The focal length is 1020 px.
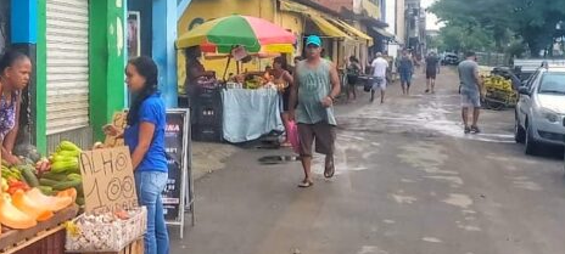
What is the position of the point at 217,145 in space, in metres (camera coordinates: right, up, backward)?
(-1.19, -0.33, -18.50)

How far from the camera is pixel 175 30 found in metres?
18.9

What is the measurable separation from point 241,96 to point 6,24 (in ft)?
24.4

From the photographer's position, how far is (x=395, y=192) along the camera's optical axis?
519 inches

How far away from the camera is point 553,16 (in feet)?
173

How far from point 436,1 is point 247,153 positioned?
4300cm

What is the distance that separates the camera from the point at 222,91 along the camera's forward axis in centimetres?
1872

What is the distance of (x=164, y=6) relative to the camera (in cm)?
1832

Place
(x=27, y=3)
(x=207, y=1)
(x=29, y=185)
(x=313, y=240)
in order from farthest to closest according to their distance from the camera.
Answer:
(x=207, y=1)
(x=27, y=3)
(x=313, y=240)
(x=29, y=185)

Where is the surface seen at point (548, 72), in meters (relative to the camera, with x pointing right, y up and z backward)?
(5.12, 1.05, -20.20)

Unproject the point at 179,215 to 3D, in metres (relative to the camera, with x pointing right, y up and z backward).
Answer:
(-0.98, -0.84, -9.61)

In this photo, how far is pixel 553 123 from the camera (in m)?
18.0

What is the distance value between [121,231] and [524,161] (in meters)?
12.6

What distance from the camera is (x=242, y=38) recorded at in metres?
17.8

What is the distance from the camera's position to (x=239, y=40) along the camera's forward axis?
58.6ft

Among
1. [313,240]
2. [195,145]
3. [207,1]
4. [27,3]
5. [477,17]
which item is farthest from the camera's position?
[477,17]

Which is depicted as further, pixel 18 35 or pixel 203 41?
pixel 203 41

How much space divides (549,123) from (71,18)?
8.69 meters

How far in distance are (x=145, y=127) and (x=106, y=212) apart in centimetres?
82

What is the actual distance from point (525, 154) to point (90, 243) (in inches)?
539

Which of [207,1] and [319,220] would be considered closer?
[319,220]

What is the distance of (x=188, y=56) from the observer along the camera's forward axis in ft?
66.9
